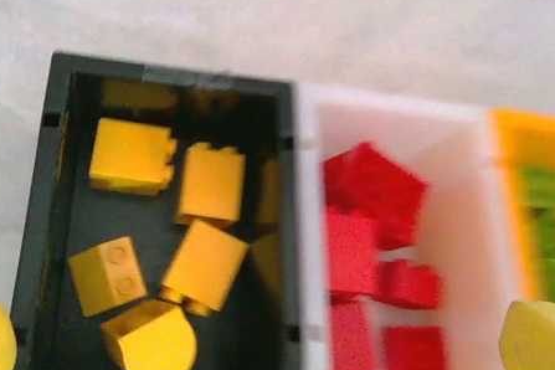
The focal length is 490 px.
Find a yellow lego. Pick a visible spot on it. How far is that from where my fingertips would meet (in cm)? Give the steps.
Where the fingertips would meet: at (256, 328), depth ≈ 9.3 cm
Yellow lego: at (106, 272), depth ≈ 24.6 cm
Forward = object depth - fingertip depth = 24.6 - 9.3 = 15.3 cm
Right of the fingertips ≈ -7.5 cm
Down from the fingertips ≈ 3.0 cm
Distance = √(forward² + right² + down²) = √(15.3² + (-7.5)² + 3.0²) = 17.3 cm
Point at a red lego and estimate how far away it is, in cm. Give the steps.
Position in the image: (412, 348)
Edge pixels: (386, 357), (445, 353)
Size in pixels = √((445 - 386)² + (357 - 353)²) = 59 px
Real size ≈ 3.6 cm
Depth = focal length × real size / size in pixels = 490 × 3.6 / 59 = 29.9 cm
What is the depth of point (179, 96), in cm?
25.0
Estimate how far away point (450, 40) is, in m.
0.41
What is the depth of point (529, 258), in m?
0.26
